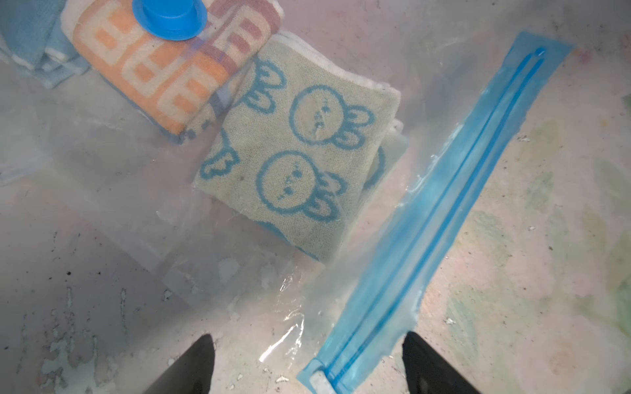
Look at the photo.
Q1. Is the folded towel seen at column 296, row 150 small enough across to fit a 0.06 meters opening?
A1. No.

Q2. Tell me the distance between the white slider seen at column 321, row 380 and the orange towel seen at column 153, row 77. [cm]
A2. 27.0 centimeters.

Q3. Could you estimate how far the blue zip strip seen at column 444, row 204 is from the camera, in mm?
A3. 197 millimeters.

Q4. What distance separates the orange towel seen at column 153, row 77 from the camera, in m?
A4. 0.180 meters.

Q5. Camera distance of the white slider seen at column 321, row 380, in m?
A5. 0.182 meters.

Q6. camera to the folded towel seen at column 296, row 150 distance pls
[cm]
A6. 18.6 centimeters.

